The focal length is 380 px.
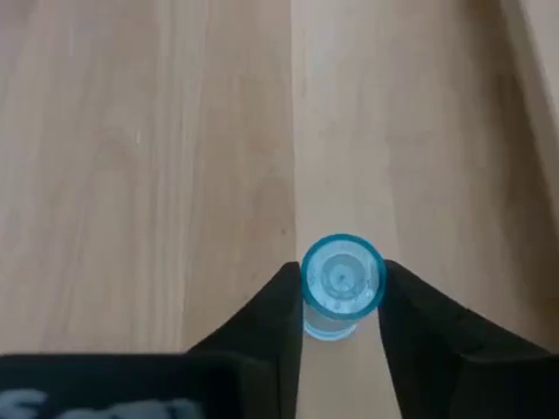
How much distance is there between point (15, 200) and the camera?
0.576ft

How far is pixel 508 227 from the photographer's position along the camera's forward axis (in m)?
0.174

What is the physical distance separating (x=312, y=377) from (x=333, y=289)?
7.1cm

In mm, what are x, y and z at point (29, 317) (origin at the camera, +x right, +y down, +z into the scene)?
(-102, 44, 159)

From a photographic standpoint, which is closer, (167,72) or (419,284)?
(419,284)

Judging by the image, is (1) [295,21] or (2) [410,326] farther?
(1) [295,21]

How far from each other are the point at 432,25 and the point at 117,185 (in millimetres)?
193

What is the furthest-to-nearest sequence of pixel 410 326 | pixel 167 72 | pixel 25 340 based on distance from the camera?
pixel 167 72 > pixel 25 340 > pixel 410 326

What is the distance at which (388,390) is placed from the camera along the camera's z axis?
150 mm

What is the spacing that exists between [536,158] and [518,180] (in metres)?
0.018

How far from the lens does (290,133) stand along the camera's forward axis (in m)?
0.188

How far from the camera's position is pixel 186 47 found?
205 millimetres

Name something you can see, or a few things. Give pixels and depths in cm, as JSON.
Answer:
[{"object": "tiny pale blue bottle", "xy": [341, 279], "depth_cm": 9.9}]

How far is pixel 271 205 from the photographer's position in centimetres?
17.6

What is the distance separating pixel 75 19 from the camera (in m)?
0.210

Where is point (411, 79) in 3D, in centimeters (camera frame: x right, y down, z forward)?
(7.2, -7.1, 20.0)

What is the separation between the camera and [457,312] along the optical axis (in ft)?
0.231

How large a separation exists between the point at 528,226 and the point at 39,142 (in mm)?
238
